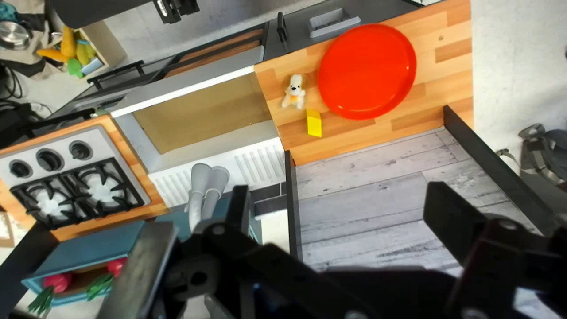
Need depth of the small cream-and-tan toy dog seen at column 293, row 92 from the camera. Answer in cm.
62.0

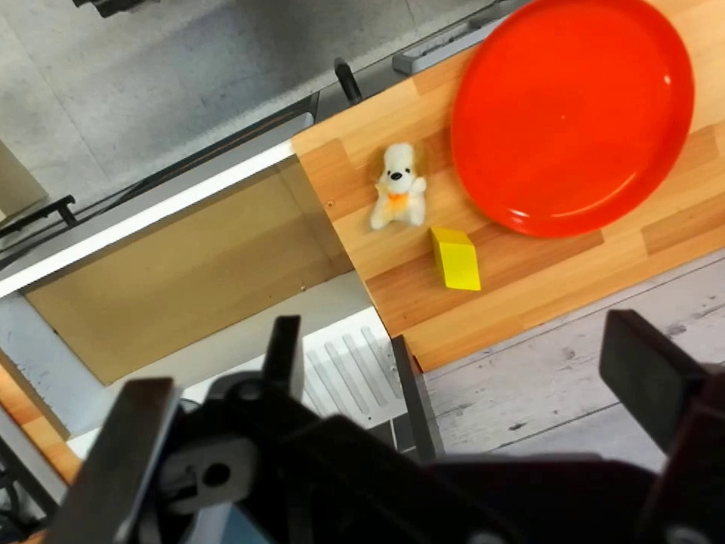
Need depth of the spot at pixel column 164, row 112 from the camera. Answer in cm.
98.7

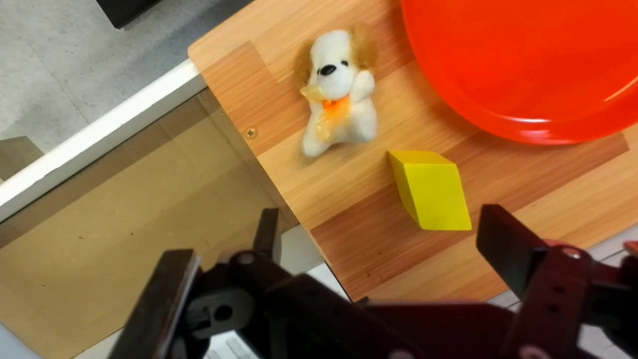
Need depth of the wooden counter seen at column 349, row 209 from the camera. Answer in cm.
23.8

